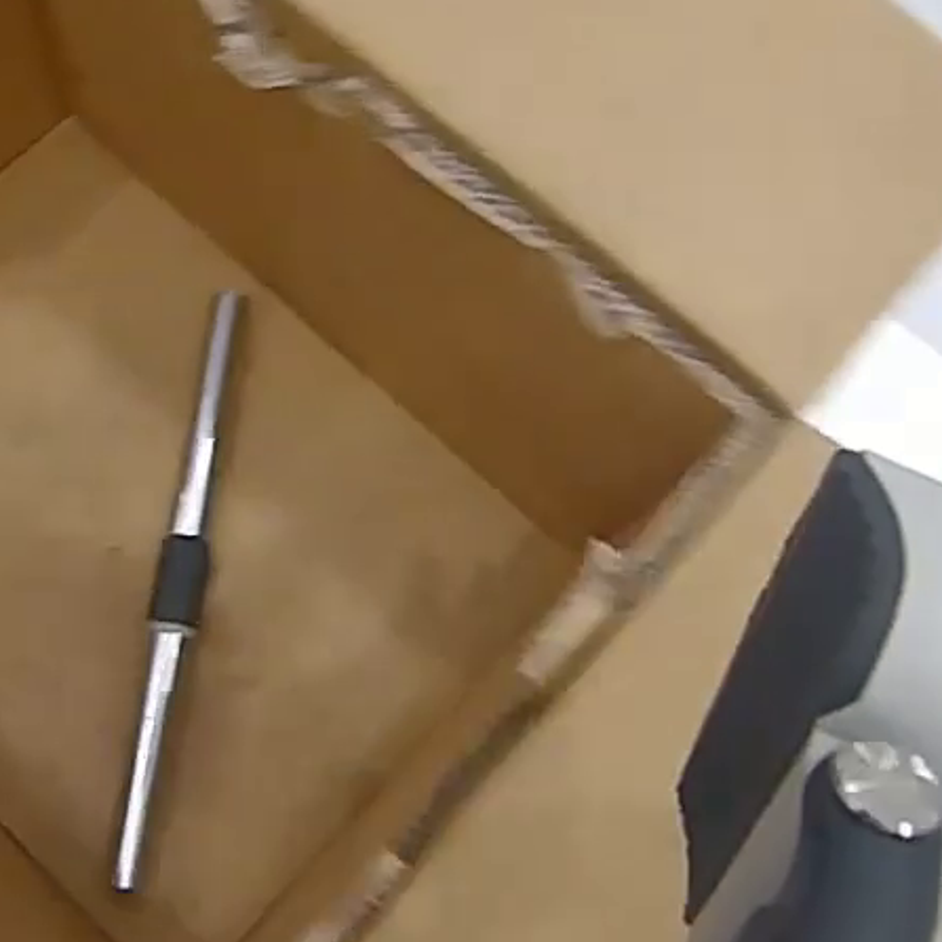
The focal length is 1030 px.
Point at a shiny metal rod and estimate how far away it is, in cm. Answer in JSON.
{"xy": [182, 580], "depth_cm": 36.7}
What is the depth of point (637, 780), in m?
0.217
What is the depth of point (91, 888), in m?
0.347
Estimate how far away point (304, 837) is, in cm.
35.8
